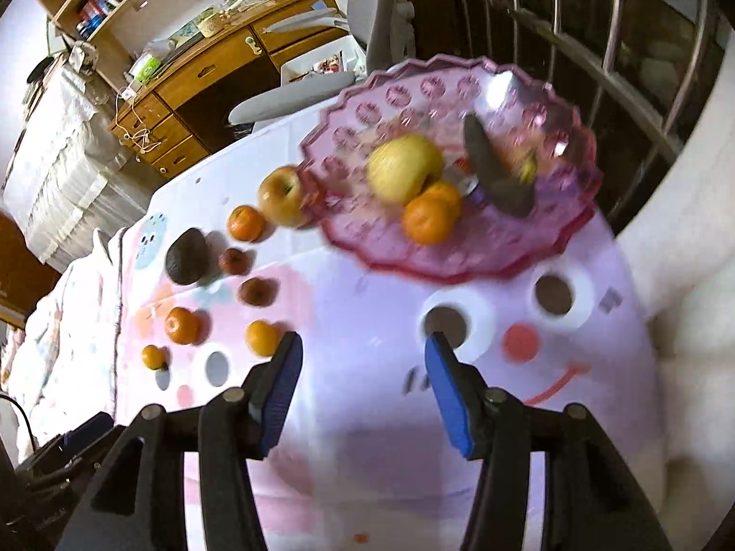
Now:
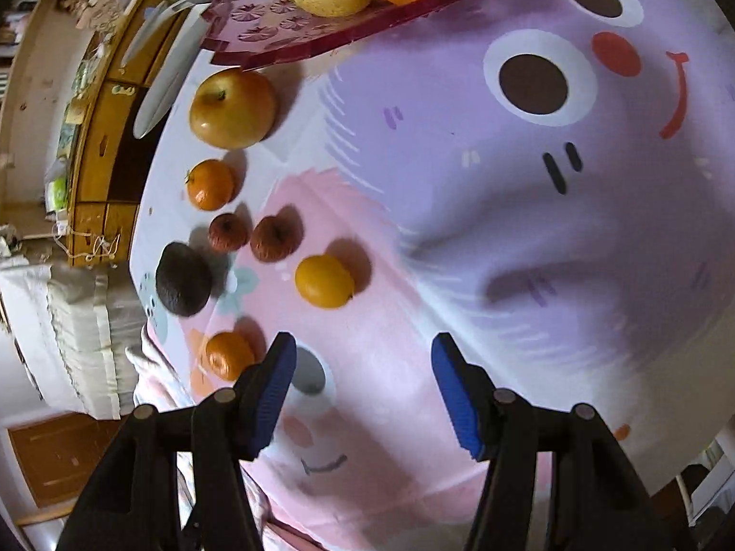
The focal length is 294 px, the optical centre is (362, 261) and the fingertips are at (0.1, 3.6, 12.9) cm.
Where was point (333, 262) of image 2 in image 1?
[273, 333]
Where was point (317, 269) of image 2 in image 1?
[263, 330]
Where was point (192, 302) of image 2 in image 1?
[184, 278]
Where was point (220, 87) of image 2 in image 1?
[291, 183]
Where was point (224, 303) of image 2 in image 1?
[201, 293]
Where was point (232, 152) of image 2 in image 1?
[270, 220]
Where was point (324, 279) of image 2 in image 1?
[263, 337]
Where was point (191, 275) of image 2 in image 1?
[194, 264]
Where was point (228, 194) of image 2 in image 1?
[250, 239]
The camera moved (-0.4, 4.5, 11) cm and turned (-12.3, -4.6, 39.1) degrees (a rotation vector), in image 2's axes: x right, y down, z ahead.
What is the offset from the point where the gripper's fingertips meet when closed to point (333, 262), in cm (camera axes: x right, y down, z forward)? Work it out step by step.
Match in image 1: (273, 333)
Lens distortion: too large to triangulate
Depth by eye ≈ 16.6 cm
Right of the camera = (x − centre x) × depth ÷ focal length = (333 − 362) × 16.6 ÷ 294 = -1.6 cm
Down from the camera = (y − centre y) × depth ÷ focal length = (262 − 261) × 16.6 ÷ 294 = 0.1 cm
From the fingertips = (right, down, depth) − fingertips = (-1.6, 0.1, 16.6) − (0.1, 3.6, 12.9) = (-1.7, -3.5, 3.7) cm
Would the fingertips close on that exact spot? no
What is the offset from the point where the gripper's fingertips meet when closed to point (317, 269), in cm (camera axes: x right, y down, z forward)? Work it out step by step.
Match in image 1: (263, 330)
Lens distortion: too large to triangulate
Depth by eye ≈ 16.4 cm
Right of the camera = (x − centre x) × depth ÷ focal length = (317 − 362) × 16.4 ÷ 294 = -2.5 cm
Down from the camera = (y − centre y) × depth ÷ focal length = (269 − 261) × 16.4 ÷ 294 = 0.4 cm
From the fingertips = (right, down, depth) − fingertips = (-2.5, 0.4, 16.4) − (0.1, 3.6, 12.9) = (-2.6, -3.2, 3.5) cm
Would the fingertips close on that exact spot? no
